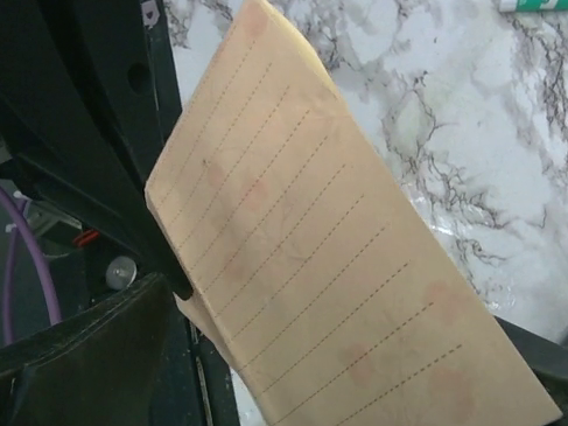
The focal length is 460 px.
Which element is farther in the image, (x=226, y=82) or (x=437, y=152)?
(x=437, y=152)

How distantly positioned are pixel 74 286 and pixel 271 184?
0.362 m

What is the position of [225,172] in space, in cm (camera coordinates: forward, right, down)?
(11.9, -1.5, -1.0)

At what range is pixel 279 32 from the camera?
0.342 feet

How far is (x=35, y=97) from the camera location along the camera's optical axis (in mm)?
128

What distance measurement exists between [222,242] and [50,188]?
9.7 cm

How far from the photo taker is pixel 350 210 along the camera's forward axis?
9.1 centimetres

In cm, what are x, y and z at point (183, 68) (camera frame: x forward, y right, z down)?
(46.7, -10.1, -14.6)

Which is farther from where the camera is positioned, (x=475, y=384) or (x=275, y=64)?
(x=275, y=64)

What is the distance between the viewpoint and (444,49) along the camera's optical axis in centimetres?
38.5

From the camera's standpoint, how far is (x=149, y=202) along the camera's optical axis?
0.147 meters

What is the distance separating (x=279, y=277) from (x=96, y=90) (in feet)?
0.278

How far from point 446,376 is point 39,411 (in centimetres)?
6.8

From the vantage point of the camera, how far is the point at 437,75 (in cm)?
37.9

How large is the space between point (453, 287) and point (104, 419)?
0.260ft

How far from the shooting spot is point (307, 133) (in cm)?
10.0

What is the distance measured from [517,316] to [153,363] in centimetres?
25.9

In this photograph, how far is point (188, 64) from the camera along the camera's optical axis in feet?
1.531

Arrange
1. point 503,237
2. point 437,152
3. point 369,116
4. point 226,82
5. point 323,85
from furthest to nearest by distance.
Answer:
point 369,116 > point 437,152 > point 503,237 > point 226,82 > point 323,85

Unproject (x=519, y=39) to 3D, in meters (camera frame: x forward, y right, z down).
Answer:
(0.368, 0.193, -0.143)

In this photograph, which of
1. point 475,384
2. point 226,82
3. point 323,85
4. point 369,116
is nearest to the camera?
point 475,384

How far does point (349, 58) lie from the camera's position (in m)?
0.411

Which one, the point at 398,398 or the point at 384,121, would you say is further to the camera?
the point at 384,121
